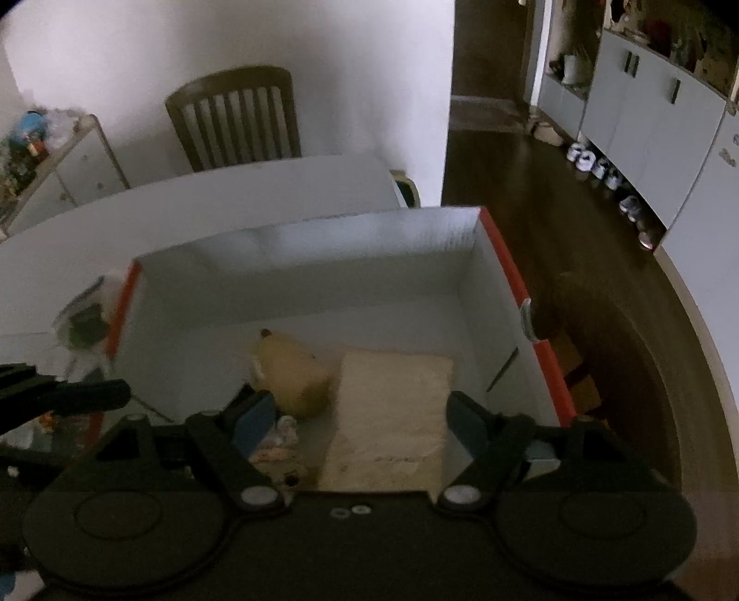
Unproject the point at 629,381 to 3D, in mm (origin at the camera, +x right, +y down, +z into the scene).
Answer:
(252, 63, 248)

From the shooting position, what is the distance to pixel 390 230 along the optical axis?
24.6 cm

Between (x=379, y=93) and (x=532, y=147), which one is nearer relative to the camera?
(x=379, y=93)

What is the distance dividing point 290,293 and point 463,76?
2.77 m

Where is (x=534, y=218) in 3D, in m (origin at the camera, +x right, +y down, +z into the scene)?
(0.857, -0.481, 1.518)

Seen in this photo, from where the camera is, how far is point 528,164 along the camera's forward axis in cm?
180.1

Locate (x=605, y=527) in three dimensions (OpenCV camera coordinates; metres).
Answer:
(0.041, 0.036, 0.038)

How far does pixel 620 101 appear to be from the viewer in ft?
4.07

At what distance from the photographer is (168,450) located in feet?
0.25

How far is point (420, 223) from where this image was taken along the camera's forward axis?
0.795ft

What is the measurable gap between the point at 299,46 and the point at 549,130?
1.91 metres

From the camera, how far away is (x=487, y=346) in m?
0.25

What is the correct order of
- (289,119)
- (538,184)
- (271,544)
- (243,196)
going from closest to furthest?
(271,544), (243,196), (289,119), (538,184)

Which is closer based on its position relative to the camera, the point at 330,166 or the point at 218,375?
the point at 218,375

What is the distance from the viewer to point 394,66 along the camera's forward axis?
886 mm

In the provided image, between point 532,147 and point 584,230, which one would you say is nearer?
point 584,230

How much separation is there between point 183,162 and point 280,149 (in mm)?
415

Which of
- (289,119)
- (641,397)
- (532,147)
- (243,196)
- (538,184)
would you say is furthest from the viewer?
(532,147)

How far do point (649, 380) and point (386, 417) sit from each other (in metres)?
0.24

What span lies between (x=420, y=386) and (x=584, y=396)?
0.25 meters

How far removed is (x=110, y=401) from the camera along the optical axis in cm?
16.2

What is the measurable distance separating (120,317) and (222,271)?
0.299ft

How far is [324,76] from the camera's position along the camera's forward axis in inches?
35.62
